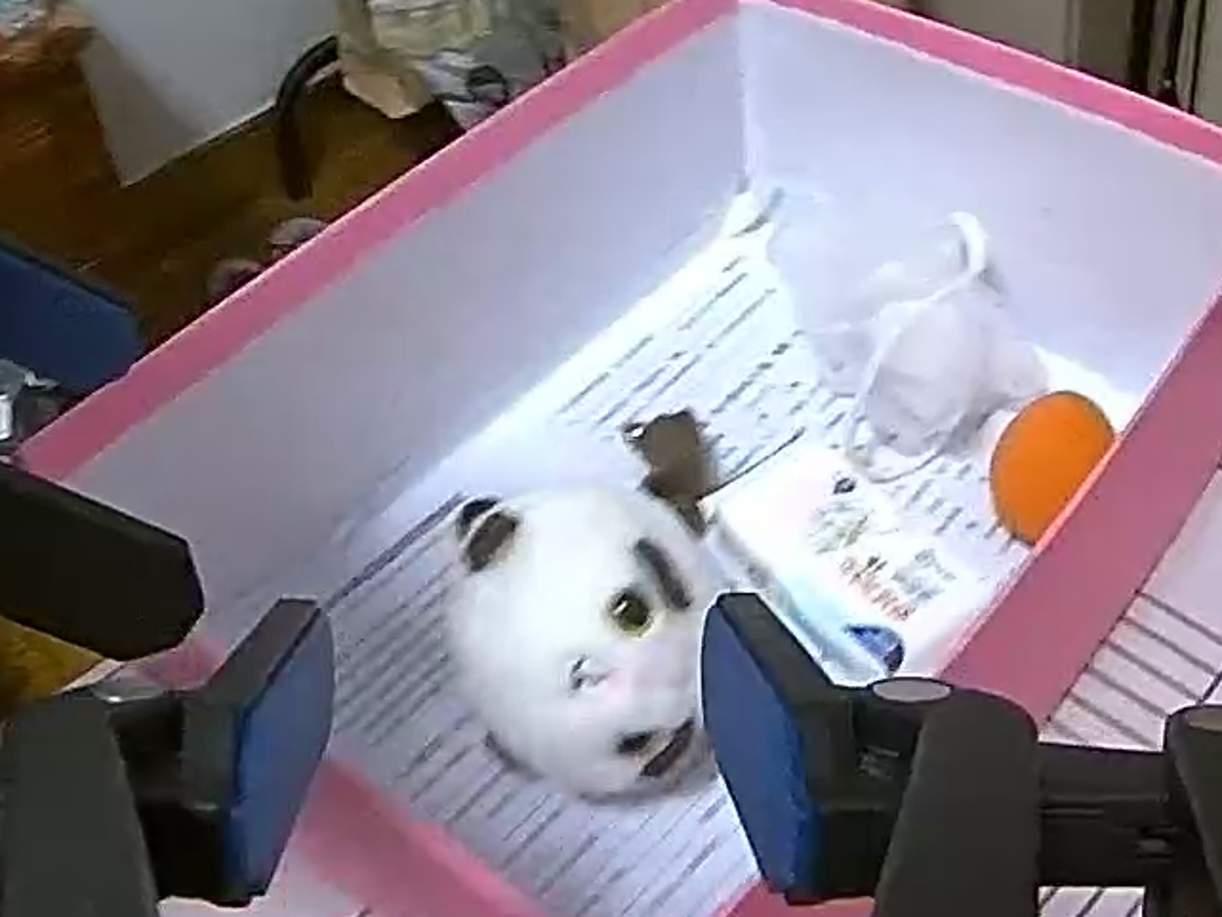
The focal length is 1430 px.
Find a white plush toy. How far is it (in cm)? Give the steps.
Pixel: (590, 633)
Edge pixels: (567, 795), (587, 482)
Apparent size = sqrt((587 - 567)^2 + (795 - 482)^2) = 314 px
Real size ≈ 7.8 cm
Depth = focal length * real size / apparent size = 1430 * 7.8 / 314 = 35.5 cm
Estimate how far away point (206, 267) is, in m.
1.653
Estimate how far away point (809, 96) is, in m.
0.478
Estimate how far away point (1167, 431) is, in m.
0.322
